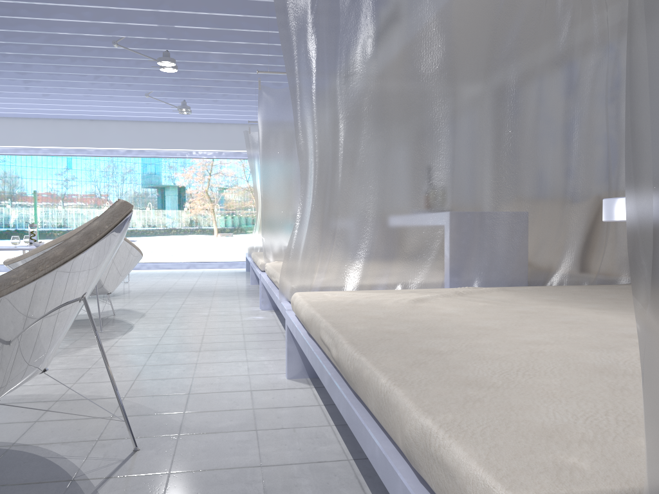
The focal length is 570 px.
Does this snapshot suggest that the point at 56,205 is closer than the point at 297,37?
No

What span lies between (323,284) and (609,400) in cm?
183

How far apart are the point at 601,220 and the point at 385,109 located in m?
1.21

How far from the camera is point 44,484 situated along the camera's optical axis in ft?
4.91

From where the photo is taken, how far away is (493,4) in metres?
2.74

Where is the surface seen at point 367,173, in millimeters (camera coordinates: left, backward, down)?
(-176, -2627, -336)

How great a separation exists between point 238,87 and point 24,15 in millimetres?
2768

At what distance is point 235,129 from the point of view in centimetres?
961

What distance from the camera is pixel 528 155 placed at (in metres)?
2.74

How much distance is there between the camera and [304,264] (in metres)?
2.58

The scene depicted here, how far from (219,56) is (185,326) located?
337 cm

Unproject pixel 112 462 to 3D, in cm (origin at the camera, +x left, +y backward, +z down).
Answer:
(62, -163, 62)

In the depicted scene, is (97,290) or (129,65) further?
(129,65)

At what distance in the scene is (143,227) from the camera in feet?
36.4

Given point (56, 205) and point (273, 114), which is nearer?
point (273, 114)

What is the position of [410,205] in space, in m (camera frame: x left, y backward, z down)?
(-0.38, -2.70, -0.20)

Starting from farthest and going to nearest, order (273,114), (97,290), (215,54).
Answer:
(215,54), (273,114), (97,290)

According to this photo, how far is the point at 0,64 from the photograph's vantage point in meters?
6.37

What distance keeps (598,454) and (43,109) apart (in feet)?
30.3

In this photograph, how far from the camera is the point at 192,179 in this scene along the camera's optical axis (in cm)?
1123

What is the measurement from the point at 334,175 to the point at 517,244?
0.95 metres

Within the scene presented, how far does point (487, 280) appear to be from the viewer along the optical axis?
108 inches

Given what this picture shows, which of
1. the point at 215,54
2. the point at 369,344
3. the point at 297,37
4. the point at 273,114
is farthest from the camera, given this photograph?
the point at 215,54
